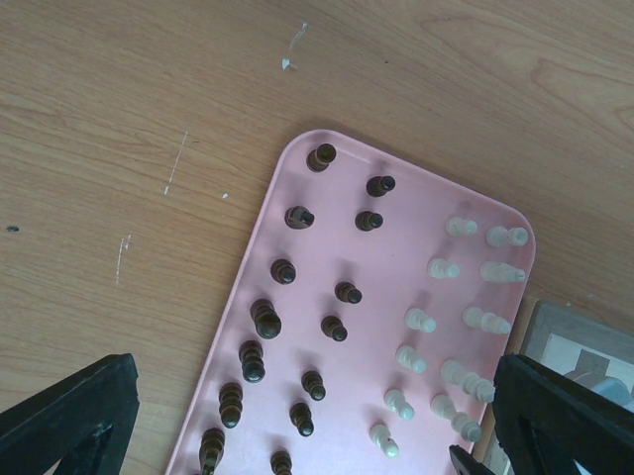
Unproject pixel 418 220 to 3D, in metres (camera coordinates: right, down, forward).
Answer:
(0.083, -0.015, 0.306)

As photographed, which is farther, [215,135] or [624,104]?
[624,104]

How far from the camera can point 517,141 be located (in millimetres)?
326

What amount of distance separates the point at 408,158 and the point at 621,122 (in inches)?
8.38

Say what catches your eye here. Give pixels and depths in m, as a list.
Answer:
- board [584, 347]: 0.314 m
- tray [386, 257]: 0.301 m

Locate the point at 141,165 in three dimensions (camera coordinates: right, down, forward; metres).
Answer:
(-0.119, -0.051, 0.266)

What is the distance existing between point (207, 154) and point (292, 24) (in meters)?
0.12

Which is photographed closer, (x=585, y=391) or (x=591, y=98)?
(x=585, y=391)

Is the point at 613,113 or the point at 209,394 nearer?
the point at 209,394

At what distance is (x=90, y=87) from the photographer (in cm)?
25.8

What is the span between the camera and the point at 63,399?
0.07 metres

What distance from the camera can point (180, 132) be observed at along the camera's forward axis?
0.889ft

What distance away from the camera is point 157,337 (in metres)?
0.27

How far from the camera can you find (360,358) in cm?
29.8

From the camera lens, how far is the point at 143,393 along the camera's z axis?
268 millimetres

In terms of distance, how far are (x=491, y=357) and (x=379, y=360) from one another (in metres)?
0.10

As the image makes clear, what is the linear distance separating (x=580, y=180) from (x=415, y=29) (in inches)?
7.72

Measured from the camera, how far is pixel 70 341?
25.9 cm
